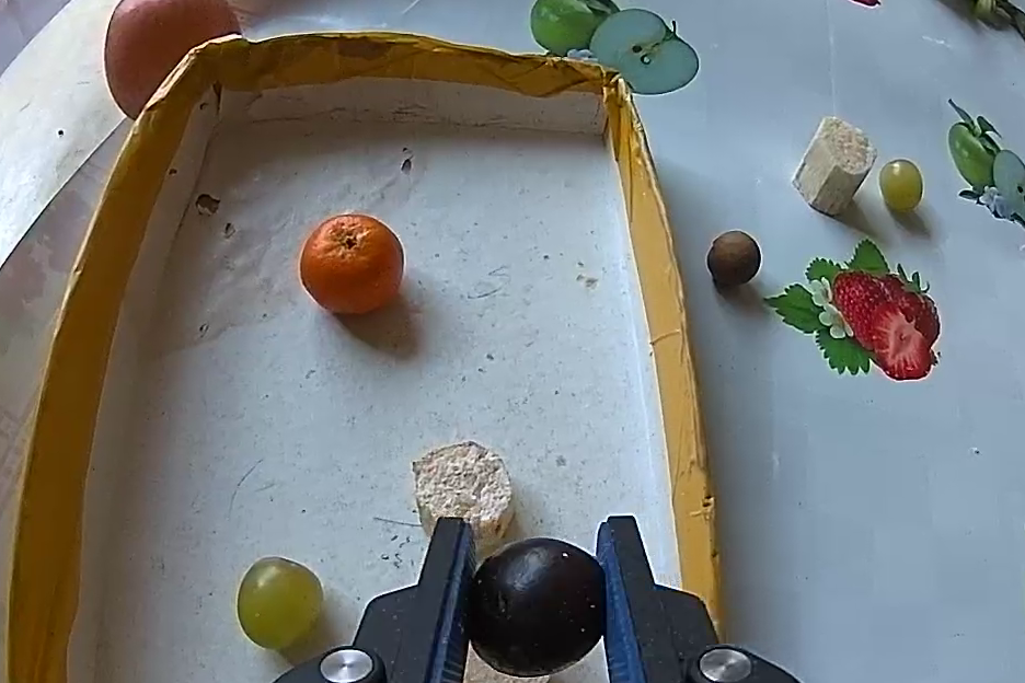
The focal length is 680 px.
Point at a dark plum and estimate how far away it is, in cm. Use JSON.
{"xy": [537, 604], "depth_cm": 10.3}
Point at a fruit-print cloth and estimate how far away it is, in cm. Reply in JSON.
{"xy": [896, 478], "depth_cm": 23.2}
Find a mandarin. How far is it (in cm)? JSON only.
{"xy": [350, 262], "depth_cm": 21.3}
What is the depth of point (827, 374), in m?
0.252
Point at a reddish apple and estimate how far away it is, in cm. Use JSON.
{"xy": [164, 32], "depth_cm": 23.3}
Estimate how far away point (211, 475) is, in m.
0.198
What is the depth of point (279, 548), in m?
0.191
